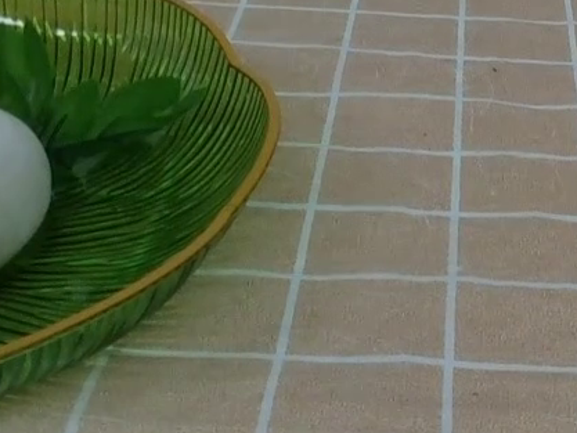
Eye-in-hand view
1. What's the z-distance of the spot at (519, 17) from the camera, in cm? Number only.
55
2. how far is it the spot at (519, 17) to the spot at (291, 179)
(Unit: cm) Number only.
17
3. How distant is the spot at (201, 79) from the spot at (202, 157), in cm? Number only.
3
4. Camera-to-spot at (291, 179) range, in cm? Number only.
44
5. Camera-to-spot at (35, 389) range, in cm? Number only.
35
